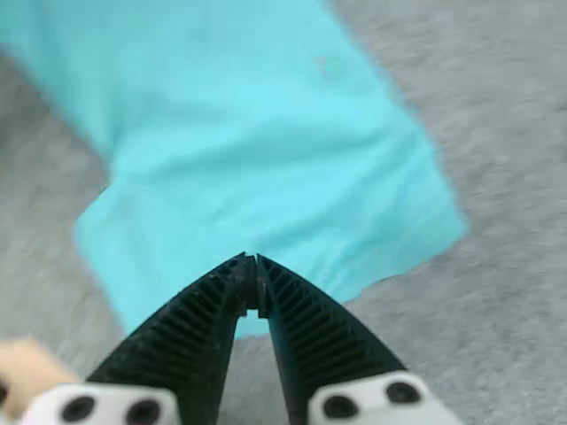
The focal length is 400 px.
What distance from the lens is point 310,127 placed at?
0.756 ft

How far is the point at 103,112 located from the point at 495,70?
0.22 metres

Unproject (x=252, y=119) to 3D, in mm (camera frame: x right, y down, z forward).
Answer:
(-14, -49, 225)

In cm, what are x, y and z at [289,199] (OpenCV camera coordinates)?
(0.7, -0.5, 24.2)

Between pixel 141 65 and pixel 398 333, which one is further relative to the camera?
pixel 398 333

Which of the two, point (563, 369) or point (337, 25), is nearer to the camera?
point (337, 25)

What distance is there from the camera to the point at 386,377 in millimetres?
79

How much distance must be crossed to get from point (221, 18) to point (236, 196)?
95 millimetres

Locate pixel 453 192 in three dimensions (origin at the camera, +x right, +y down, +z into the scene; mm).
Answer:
(110, -9, 254)

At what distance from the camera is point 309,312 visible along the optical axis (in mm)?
102

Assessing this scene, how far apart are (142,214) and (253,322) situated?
10.0 cm

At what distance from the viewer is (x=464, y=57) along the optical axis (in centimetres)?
23.0

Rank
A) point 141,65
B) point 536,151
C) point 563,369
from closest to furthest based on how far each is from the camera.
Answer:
1. point 141,65
2. point 536,151
3. point 563,369

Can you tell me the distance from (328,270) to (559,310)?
0.18 meters

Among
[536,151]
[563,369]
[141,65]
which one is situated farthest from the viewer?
[563,369]

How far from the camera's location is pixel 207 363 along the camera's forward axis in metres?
0.09

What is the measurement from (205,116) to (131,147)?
0.143 feet

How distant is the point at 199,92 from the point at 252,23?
45 mm

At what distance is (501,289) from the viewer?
284mm

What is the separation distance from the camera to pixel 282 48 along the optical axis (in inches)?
8.50

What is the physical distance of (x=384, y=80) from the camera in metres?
0.23

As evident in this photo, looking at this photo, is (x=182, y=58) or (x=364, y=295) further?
(x=364, y=295)

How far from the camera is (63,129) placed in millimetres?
213
